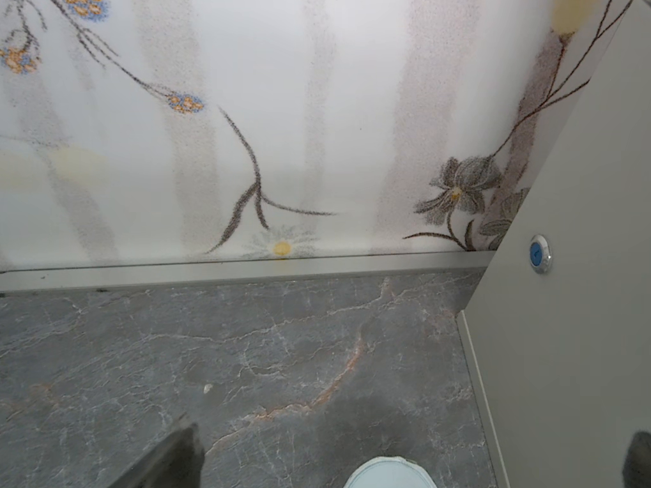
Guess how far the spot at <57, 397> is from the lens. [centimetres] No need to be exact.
40 centimetres.
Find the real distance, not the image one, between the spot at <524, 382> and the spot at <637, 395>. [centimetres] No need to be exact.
12 centimetres.
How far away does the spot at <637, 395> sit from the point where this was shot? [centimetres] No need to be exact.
20 centimetres.
